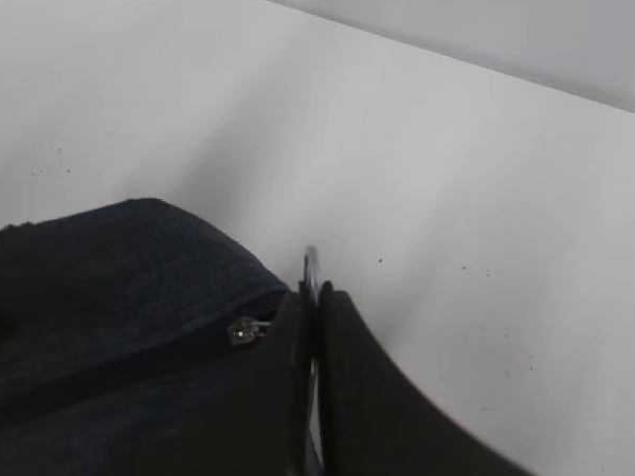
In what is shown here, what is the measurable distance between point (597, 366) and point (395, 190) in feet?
0.503

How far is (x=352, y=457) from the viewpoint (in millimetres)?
63

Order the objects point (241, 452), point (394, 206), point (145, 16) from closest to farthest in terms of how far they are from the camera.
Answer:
point (241, 452) < point (394, 206) < point (145, 16)

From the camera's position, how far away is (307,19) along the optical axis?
17.14 inches

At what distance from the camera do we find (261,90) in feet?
1.316

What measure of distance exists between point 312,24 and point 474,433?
33.2cm

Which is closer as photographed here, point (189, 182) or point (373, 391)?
point (373, 391)

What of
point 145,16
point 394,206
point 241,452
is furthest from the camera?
point 145,16

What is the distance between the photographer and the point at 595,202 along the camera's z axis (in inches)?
12.85

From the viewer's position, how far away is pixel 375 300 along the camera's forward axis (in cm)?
31.1

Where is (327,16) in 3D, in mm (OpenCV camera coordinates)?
(9, -196, 454)

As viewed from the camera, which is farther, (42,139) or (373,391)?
(42,139)

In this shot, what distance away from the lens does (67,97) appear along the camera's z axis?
42.1 cm

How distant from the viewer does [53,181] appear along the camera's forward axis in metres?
0.381

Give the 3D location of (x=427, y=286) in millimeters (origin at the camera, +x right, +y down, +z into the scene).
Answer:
(66, 29, 312)

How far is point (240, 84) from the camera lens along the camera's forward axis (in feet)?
1.336

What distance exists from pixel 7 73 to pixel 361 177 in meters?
0.322

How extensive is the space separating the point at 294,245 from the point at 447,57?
196 millimetres

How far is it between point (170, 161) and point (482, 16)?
254 millimetres

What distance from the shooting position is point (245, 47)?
16.81 inches

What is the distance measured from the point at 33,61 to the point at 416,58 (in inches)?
12.78

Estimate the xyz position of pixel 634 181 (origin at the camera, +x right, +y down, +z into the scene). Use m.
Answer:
(0.202, -0.036, 0.331)

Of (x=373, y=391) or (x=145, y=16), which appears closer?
(x=373, y=391)
